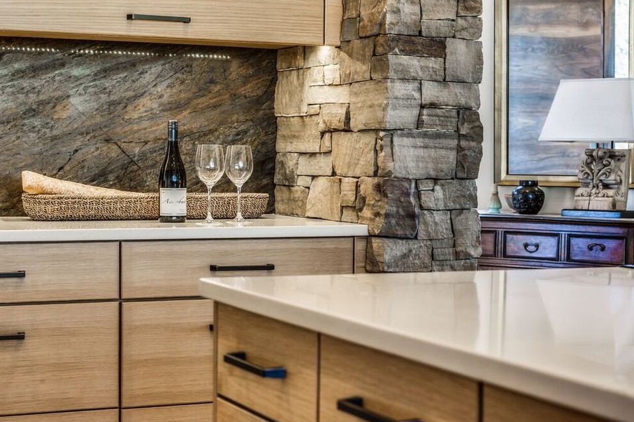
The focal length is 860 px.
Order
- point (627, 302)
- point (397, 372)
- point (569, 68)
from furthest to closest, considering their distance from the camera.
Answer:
point (569, 68) → point (627, 302) → point (397, 372)

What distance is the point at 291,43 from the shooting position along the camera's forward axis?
9.44ft

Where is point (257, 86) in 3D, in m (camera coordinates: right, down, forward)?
(-0.22, -0.47, 3.25)

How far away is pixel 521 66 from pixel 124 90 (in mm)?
2315

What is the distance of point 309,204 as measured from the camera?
3063 mm

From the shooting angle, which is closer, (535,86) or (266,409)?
(266,409)

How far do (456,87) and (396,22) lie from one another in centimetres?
30

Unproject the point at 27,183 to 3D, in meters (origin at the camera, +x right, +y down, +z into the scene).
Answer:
(-0.93, -0.09, 2.78)

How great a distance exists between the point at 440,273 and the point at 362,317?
574 millimetres

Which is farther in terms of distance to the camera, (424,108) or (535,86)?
(535,86)

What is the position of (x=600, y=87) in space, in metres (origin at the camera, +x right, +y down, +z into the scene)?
(1.21, -0.53, 3.69)

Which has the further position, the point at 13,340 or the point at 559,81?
the point at 559,81

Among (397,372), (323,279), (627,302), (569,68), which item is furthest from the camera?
(569,68)

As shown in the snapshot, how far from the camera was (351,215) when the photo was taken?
2.82 metres

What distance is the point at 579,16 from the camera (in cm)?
429

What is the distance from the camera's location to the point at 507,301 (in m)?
1.26

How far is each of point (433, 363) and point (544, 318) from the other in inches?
10.3

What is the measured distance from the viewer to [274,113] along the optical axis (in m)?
3.28

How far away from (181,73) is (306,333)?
2105 mm

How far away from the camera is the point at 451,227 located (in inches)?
110

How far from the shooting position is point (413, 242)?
8.95ft

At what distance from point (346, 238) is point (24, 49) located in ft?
4.18

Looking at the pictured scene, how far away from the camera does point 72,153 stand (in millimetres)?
2997
